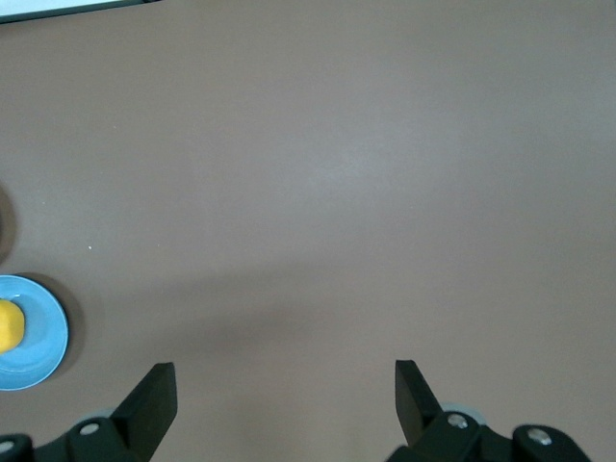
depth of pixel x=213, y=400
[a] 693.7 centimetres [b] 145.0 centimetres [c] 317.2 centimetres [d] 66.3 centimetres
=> d
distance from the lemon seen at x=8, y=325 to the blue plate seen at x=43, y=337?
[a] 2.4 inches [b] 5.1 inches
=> a
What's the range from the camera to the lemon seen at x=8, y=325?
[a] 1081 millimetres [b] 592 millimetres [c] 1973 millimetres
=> b
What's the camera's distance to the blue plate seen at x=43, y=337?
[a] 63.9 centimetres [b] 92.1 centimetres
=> a
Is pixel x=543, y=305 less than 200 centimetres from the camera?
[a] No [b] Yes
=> b
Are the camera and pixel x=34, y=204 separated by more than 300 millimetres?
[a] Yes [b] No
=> a
